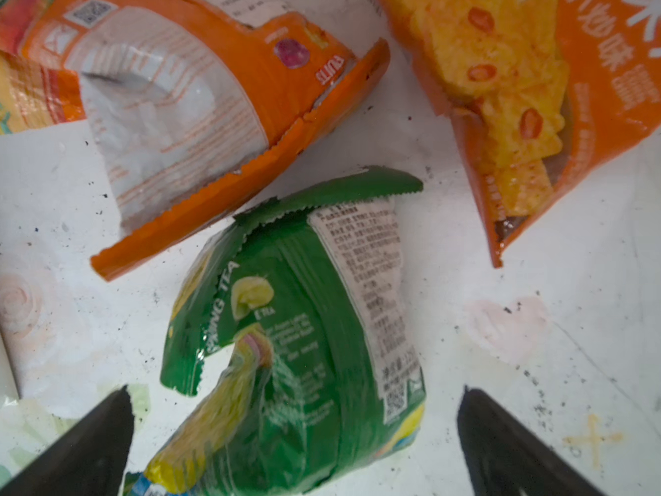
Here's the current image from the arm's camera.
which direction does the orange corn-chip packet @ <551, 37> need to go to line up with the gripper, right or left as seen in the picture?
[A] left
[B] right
[A] left
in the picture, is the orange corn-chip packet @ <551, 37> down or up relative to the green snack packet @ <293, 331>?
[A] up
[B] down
[A] up
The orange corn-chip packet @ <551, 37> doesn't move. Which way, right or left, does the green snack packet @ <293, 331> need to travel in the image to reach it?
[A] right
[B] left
[A] right
